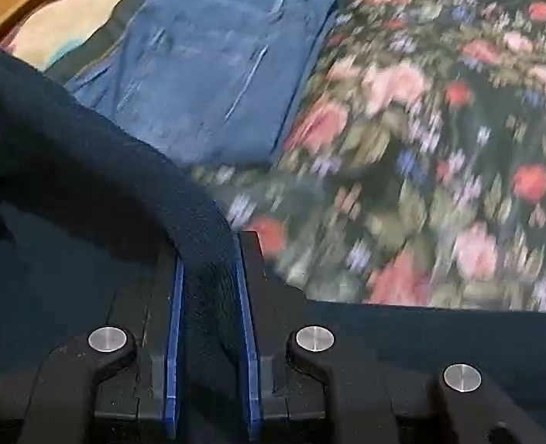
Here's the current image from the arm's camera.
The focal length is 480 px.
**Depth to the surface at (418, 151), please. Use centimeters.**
31.7 cm

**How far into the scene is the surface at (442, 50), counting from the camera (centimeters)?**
36.3 cm

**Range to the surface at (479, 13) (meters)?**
0.458 m

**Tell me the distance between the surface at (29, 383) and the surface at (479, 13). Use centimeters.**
53.5 cm

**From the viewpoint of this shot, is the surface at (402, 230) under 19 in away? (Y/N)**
Y

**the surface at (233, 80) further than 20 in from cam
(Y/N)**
N

